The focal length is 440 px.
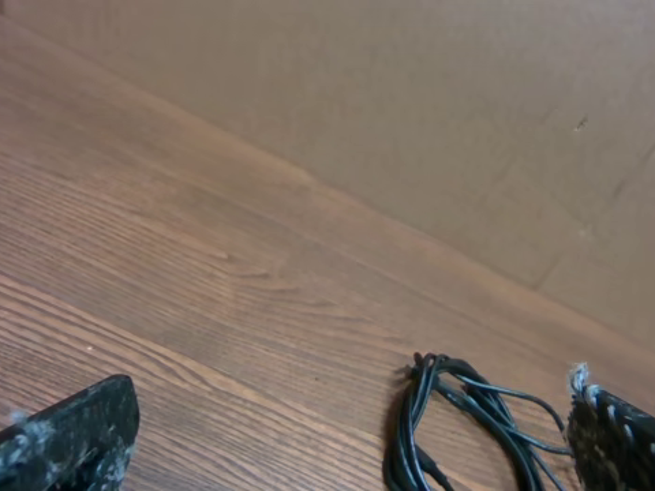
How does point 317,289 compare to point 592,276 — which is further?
point 592,276

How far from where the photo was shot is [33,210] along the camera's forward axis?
0.341 m

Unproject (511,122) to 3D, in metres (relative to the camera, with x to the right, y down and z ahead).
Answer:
(0.231, -0.156, 0.541)

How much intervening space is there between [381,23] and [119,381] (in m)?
0.522

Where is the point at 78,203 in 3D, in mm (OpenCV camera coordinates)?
(-199, -33, 369)

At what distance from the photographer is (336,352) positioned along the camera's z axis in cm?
35.6

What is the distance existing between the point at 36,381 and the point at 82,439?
7.92 inches

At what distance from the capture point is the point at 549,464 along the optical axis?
353 mm

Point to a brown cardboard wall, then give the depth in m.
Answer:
(496, 124), 0.545 m

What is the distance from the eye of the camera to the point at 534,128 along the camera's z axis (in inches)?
21.27

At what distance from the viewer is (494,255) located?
0.626 meters

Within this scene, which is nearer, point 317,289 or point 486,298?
point 317,289

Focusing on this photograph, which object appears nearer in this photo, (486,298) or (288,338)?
(288,338)

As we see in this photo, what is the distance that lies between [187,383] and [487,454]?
0.758 feet

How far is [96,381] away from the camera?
0.845 ft

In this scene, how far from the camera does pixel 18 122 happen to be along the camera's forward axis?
0.422 metres

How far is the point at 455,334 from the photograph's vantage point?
45.0 cm

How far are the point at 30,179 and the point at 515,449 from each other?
0.440 m
